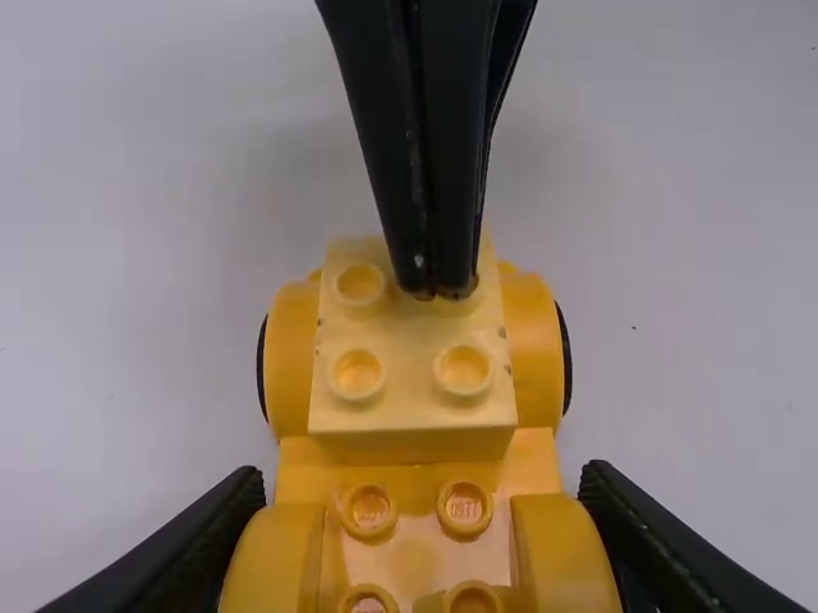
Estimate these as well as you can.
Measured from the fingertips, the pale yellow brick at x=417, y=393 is 2.9 centimetres away.
